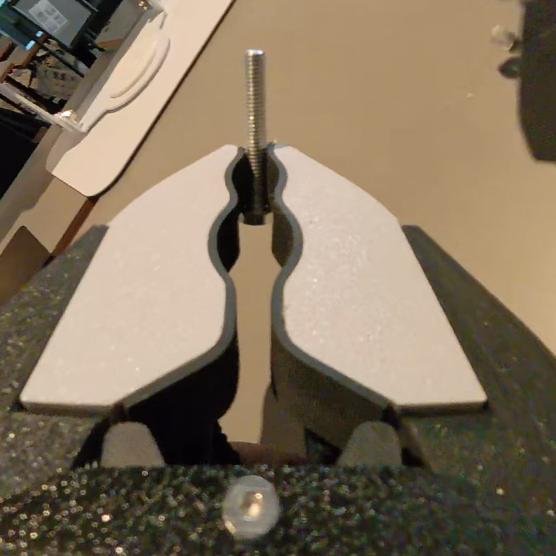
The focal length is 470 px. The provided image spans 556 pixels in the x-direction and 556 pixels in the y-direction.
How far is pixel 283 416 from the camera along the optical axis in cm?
17.0

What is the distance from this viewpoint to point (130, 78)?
361 millimetres

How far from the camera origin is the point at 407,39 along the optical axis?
0.650ft

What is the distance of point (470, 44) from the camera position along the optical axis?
176mm

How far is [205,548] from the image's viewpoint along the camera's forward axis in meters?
0.053

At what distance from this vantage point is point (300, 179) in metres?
0.109

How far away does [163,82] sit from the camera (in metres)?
0.334

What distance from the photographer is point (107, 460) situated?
0.205 ft
